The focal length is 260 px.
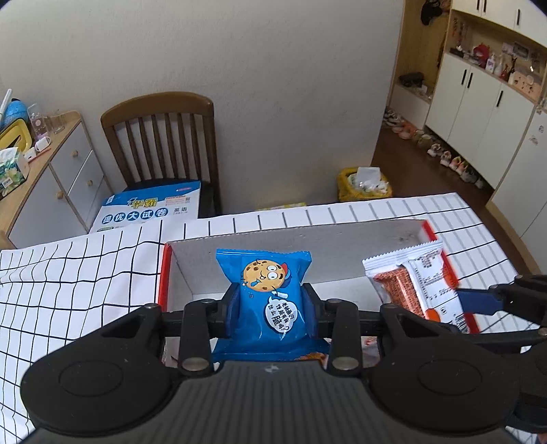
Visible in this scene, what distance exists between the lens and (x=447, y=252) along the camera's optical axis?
0.34 metres

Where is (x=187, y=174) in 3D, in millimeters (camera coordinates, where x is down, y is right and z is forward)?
(-208, -320, 941)

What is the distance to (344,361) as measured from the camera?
0.201 feet

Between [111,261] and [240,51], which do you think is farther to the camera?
[240,51]

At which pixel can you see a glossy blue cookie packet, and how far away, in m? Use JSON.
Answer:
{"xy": [270, 301], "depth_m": 0.131}

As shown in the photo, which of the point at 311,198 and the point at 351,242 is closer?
the point at 351,242

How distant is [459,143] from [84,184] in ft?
8.20

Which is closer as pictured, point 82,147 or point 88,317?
point 88,317

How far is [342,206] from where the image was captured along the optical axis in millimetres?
405

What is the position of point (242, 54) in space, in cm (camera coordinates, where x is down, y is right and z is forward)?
(-58.8, -9.4, 71.9)

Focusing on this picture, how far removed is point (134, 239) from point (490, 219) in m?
2.17

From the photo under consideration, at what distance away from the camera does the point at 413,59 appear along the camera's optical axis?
6.503 ft

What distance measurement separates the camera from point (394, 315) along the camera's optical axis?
8.4 centimetres

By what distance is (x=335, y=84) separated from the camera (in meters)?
0.87

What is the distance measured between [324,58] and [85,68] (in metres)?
0.86

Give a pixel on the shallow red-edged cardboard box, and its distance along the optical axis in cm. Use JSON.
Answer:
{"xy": [342, 246], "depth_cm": 26.3}

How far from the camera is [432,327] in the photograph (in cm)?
7.2

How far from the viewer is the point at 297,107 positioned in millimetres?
924

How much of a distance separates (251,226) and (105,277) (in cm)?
22.8
